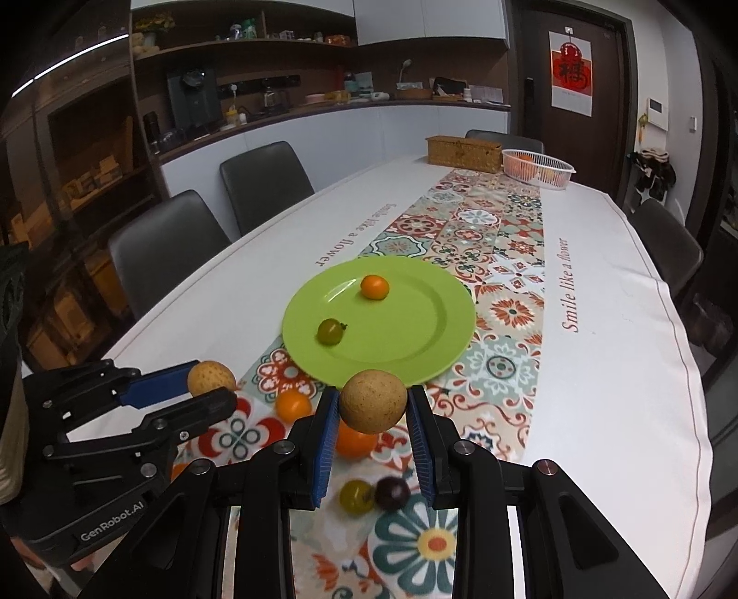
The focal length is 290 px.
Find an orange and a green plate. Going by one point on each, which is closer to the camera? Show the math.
Orange: pixel (375, 288), depth: about 34.3 cm
Green plate: pixel (411, 333), depth: about 30.9 cm
Compare the depths: 30.9 < 34.3
Closer: green plate
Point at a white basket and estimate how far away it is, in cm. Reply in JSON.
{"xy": [544, 171], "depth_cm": 65.8}
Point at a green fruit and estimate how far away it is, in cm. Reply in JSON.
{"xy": [331, 329], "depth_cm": 29.6}
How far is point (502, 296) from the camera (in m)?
0.350
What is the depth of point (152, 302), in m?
0.675
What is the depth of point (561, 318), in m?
0.311
